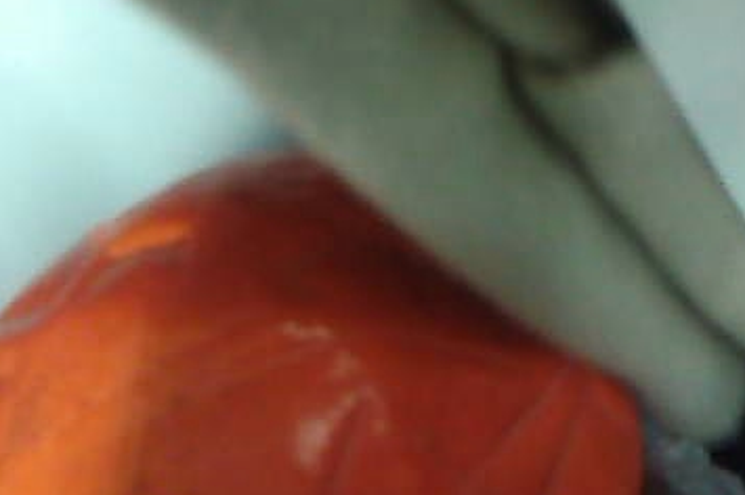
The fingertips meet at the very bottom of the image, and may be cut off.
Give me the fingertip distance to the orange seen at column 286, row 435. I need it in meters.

0.025 meters

